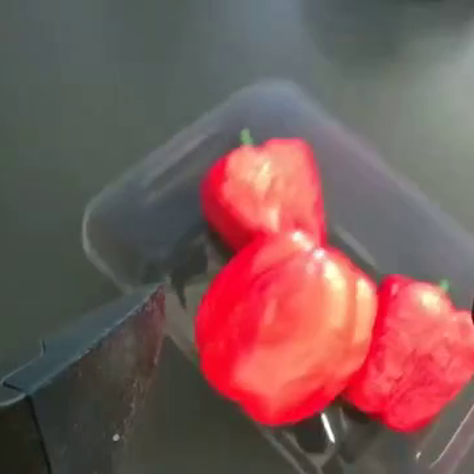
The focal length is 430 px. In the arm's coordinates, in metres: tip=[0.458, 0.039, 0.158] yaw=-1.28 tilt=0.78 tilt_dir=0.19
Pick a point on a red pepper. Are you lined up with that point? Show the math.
Red pepper: at (287, 308)
Going straight down, the gripper lands at: (304, 350)
Error right in the image ≈ -0.007 m
Error up in the image ≈ 0.015 m
Image right, in the arm's axes = (cos(yaw), sin(yaw)) = (cos(-1.28), sin(-1.28)) = (0.287, -0.958)
Image up, in the arm's axes = (-sin(yaw), cos(yaw)) = (0.958, 0.287)
Move = error right · image right + error up · image up = -0.007 · (0.287, -0.958) + 0.015 · (0.958, 0.287) = (0.012, 0.011) m
Goal = tip + move = (0.458, 0.039) + (0.012, 0.011) = (0.470, 0.050) m
Length of the move = √(0.012² + 0.011²) = 0.016 m
Lined up (within 0.02 m)? 0.016 < 0.02, so yes
